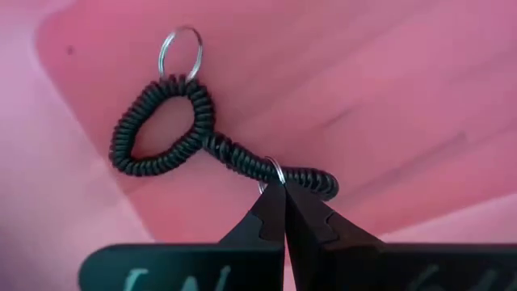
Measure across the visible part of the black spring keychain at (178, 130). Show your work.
Real span: about 5.6 cm
Endpoints: (115, 167), (214, 110)
Span in pixels = sqrt((214 - 115)^2 + (167 - 110)^2) = 114 px
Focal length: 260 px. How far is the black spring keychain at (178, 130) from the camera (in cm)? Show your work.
Depth = focal length * real span / span in pixels = 260 * 5.6 / 114 = 12.8 cm
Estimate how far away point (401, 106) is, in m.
0.121
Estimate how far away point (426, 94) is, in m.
0.119
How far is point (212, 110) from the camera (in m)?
0.119
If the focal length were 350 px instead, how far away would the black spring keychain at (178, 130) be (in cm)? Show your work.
Depth = focal length * real span / span in pixels = 350 * 5.6 / 114 = 17.2 cm
